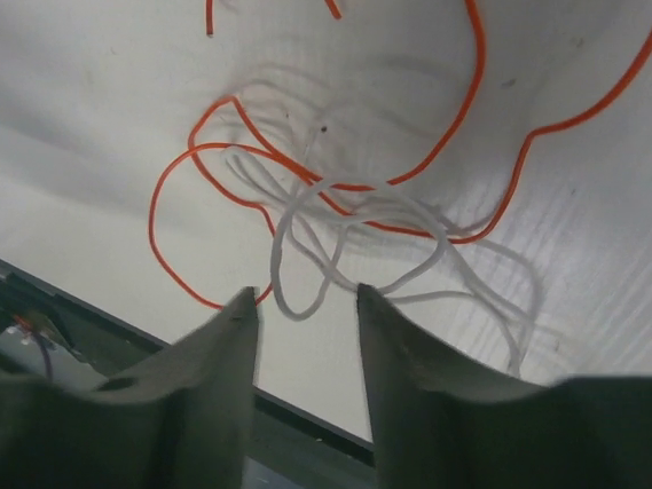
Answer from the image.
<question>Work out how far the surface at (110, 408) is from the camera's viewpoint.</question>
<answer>About 4.0 centimeters.</answer>
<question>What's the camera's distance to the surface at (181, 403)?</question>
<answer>About 6.0 centimeters.</answer>
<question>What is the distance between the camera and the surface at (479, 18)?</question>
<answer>About 10.6 centimeters.</answer>
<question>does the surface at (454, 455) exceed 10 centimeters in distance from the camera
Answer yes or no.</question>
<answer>No.</answer>
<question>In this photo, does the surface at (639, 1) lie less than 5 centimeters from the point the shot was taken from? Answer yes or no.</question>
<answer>No.</answer>
